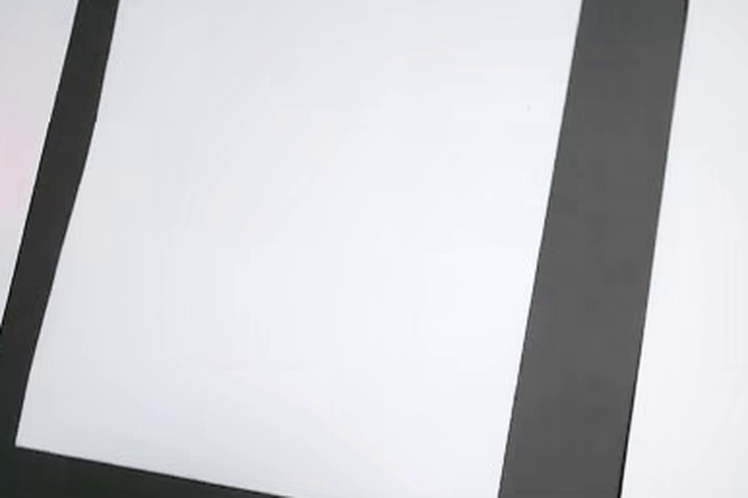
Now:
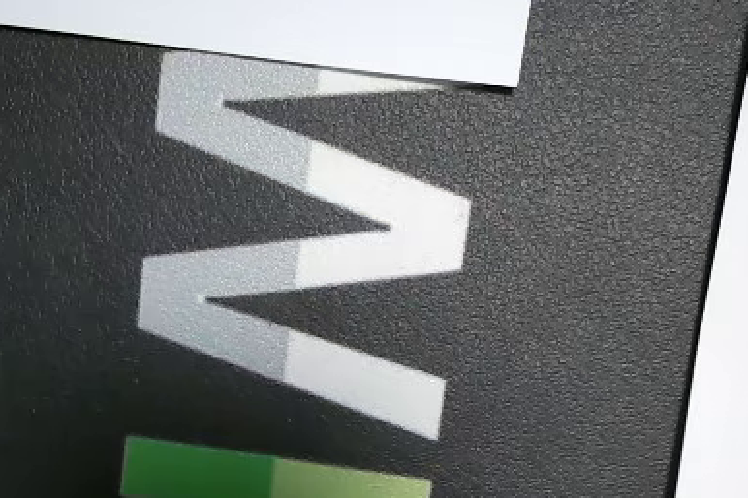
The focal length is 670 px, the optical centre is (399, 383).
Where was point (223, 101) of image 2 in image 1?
moved
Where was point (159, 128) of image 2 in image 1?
moved
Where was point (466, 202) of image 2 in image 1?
moved
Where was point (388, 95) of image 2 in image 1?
moved
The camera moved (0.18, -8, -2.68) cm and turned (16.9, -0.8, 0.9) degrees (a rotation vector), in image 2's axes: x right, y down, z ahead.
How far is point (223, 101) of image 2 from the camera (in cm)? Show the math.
Same point in image 1: it moved, so can't triangulate
Depth ≈ 9.5 cm
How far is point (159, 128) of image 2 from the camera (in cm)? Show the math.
Same point in image 1: it moved, so can't triangulate
Depth ≈ 9.5 cm
